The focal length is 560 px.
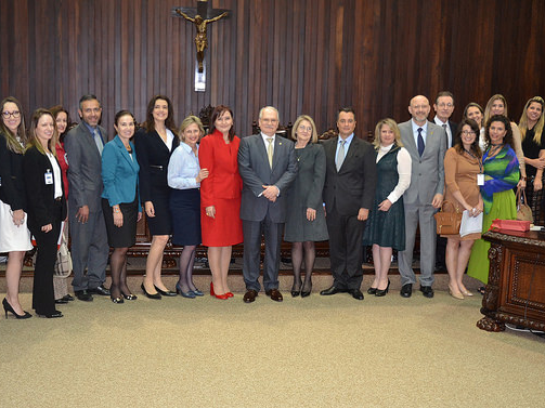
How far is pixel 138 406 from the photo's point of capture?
2546 millimetres

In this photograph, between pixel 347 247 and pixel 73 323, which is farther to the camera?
pixel 347 247

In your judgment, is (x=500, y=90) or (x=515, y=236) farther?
(x=500, y=90)

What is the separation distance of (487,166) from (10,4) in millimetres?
5478

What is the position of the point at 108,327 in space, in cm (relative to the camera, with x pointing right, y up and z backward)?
(-108, -82, -368)

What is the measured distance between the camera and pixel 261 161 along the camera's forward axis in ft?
14.1

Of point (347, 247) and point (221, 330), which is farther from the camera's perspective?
point (347, 247)

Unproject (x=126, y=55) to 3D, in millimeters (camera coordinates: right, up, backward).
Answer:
(-1747, 1773, -6672)

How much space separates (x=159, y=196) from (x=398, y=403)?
240 centimetres

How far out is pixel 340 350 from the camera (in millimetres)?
3362

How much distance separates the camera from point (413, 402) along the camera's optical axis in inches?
106

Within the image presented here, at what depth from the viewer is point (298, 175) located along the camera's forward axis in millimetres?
4459

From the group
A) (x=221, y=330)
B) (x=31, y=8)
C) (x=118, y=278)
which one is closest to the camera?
(x=221, y=330)

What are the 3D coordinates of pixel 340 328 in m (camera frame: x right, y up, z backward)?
(0.45, -0.83, -3.78)

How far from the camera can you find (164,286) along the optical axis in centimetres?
456

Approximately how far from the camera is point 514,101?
762 centimetres

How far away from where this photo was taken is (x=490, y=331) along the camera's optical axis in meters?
3.85

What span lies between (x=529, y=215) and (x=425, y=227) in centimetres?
79

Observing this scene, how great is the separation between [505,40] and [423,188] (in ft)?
12.8

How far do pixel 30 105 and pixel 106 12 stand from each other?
4.66 ft

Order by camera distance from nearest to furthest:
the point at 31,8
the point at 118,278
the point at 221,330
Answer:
1. the point at 221,330
2. the point at 118,278
3. the point at 31,8

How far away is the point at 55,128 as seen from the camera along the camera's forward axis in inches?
153

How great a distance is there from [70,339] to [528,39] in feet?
22.6
